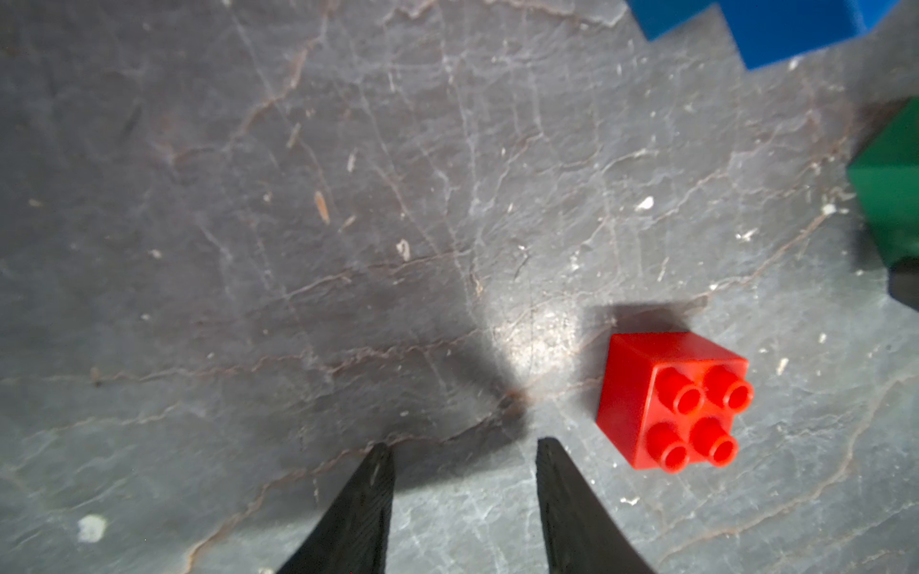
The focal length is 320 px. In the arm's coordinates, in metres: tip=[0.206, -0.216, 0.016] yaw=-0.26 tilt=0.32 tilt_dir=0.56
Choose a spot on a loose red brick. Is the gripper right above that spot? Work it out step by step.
Loose red brick: pixel (670, 402)
Spot straight below the gripper: (458, 445)
Gap right in the image ≈ 0.053 m
Gap up in the image ≈ 0.021 m
Image right, in the arm's axes = (cos(yaw), sin(yaw)) = (cos(-0.26), sin(-0.26)) = (0.966, -0.257)
Image up, in the arm's axes = (-sin(yaw), cos(yaw)) = (0.257, 0.966)
Move = gap right × image right + gap up × image up = 0.053 × (0.966, -0.257) + 0.021 × (0.257, 0.966) = (0.057, 0.007) m
Goal = tip + move = (0.206, -0.216) + (0.057, 0.007) = (0.263, -0.209) m
Length of the move = √(0.057² + 0.007²) = 0.057 m
Lined up (within 0.02 m)? 0.057 ≥ 0.02, so no
